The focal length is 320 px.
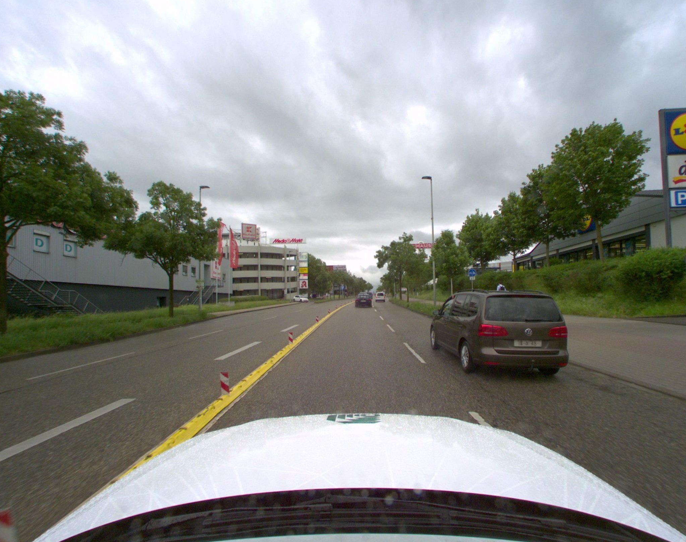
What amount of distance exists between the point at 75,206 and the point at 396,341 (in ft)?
36.4

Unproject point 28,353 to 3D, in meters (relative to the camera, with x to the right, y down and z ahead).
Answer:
(-9.56, 2.49, 9.93)

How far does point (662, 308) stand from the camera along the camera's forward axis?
13781mm

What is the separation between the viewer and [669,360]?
6495mm

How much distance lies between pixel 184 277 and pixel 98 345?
40.3m

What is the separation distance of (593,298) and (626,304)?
2.41 metres

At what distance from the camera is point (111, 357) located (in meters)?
8.94

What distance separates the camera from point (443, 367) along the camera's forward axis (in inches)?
261

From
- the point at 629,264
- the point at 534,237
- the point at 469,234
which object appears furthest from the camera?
the point at 469,234

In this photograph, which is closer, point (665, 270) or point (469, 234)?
point (665, 270)

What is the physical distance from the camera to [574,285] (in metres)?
20.8

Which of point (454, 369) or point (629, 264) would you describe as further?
point (629, 264)

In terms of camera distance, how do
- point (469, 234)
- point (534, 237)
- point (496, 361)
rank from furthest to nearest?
point (469, 234) → point (534, 237) → point (496, 361)

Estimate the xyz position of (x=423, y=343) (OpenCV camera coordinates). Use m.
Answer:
(2.41, 2.17, 9.54)

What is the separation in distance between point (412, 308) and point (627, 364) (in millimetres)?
23511

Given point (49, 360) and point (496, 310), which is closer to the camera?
point (496, 310)

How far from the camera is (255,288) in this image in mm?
76341

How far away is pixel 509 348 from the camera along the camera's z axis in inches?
198

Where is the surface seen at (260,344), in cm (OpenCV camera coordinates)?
(-257, 230, 1015)

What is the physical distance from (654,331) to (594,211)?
17.9 m

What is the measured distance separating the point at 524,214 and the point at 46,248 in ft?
140

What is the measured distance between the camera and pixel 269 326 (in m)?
16.2

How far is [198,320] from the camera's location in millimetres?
22263
